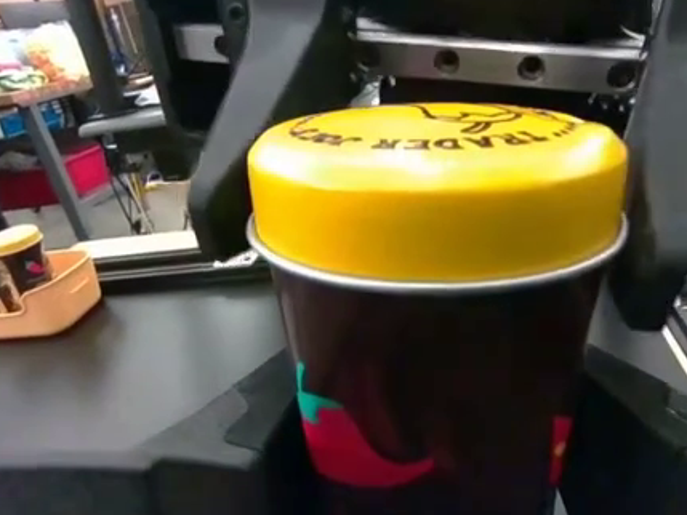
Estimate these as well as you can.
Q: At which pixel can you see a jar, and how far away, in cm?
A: <433, 306>, 6 centimeters
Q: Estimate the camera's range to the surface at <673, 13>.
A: 9 centimeters.
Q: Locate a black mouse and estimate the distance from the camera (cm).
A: No black mouse visible.
